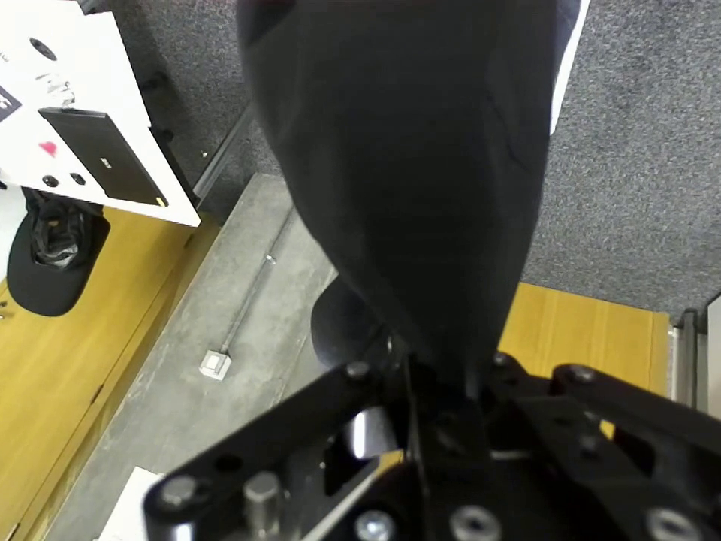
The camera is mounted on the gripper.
(1) How far is the spot at pixel column 251, row 154 from the spot at pixel column 682, row 255, in feet?
Solution: 6.2
(2) Which of the spot at pixel column 27, row 164 and the spot at pixel column 569, row 338 is the camera farther from?
Solution: spot at pixel column 569, row 338
(3) What is the depth value of the spot at pixel column 682, row 255, in feet?
Solution: 6.9
(4) What's the distance between the spot at pixel column 569, row 338 and the spot at pixel column 27, row 164, in feet?
Solution: 7.6
(5) Would you say the spot at pixel column 36, row 398 lies more than 4 ft from where the camera is? Write 1 for yes and 0 for no.
Solution: 1
(6) Guess how far the spot at pixel column 251, row 154 is from the lens. Answer in feet.
Solution: 8.0
